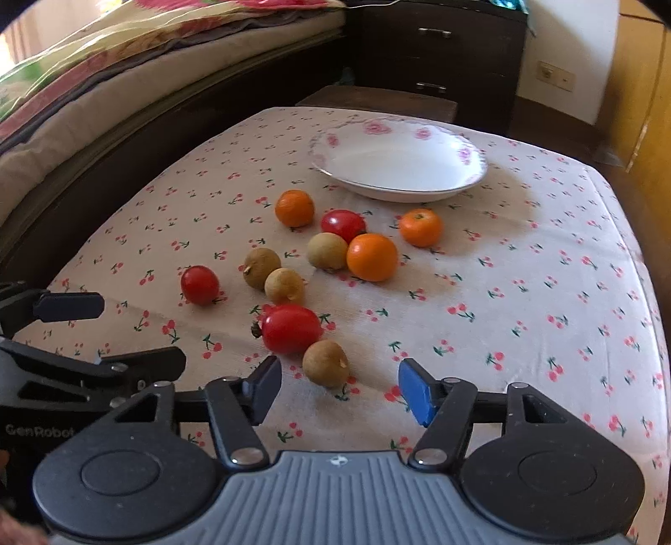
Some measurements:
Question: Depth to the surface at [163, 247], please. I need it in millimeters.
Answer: Roughly 258 millimeters.

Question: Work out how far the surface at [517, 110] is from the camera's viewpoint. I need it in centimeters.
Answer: Roughly 102.1 centimeters from the viewpoint.

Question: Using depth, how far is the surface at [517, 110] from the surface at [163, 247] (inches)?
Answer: They're about 56.0 inches apart.

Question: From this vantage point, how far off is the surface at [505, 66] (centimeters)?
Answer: Somewhere near 66.8 centimeters.

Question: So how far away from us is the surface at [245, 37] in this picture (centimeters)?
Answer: About 42.8 centimeters.

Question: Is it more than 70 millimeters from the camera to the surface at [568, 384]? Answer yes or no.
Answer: Yes

